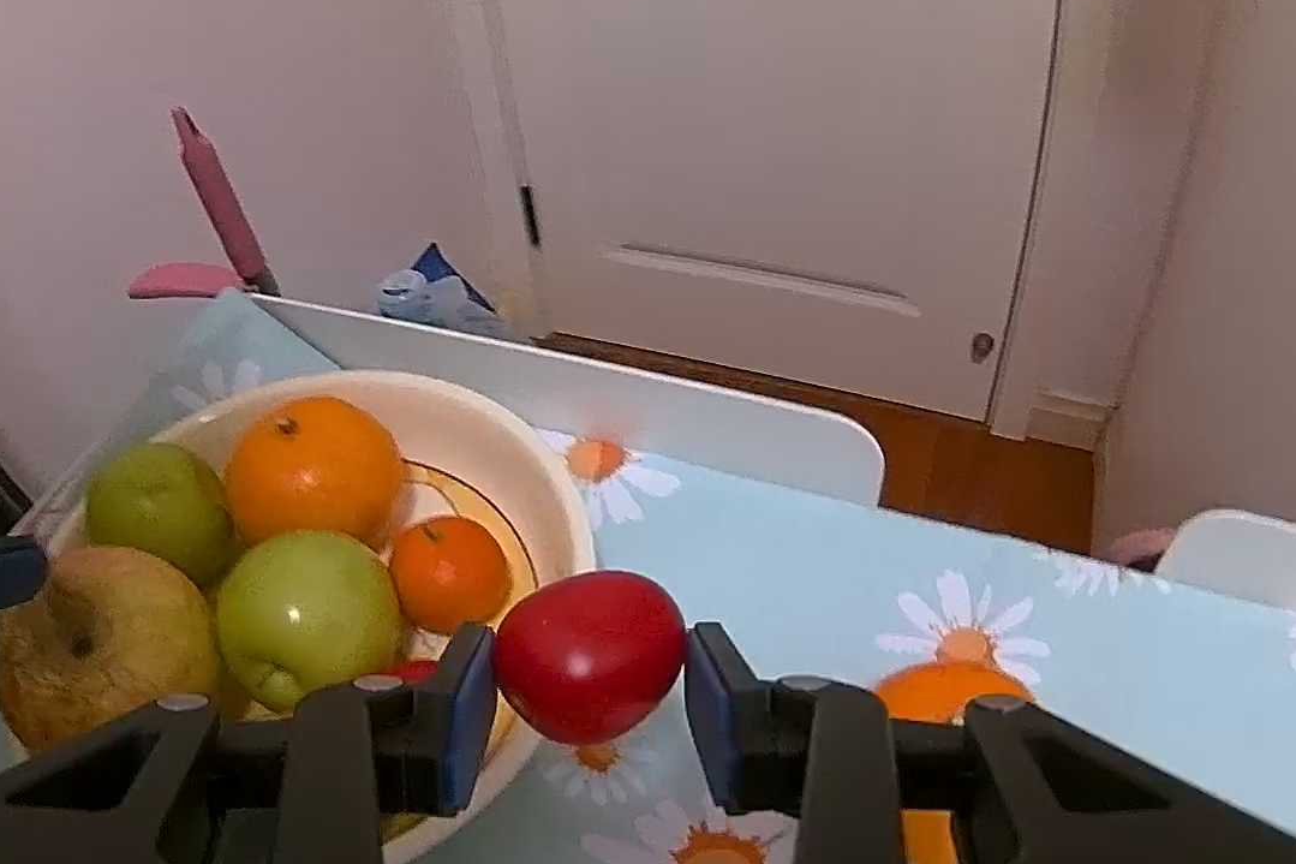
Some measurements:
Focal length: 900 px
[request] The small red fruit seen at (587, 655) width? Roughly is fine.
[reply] approximately 3 centimetres
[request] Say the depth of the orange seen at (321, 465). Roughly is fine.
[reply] approximately 28 centimetres
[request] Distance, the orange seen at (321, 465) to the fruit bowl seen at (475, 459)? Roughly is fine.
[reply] approximately 6 centimetres
